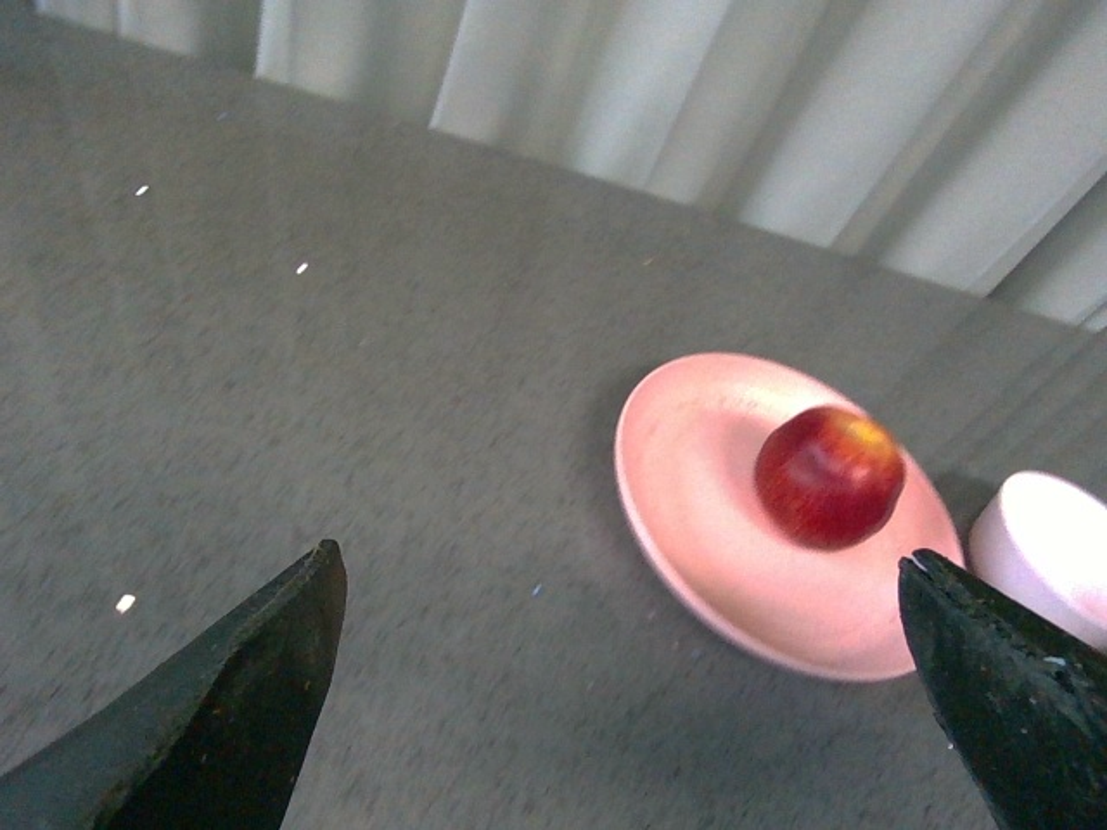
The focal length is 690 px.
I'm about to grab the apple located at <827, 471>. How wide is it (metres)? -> 0.079 metres.
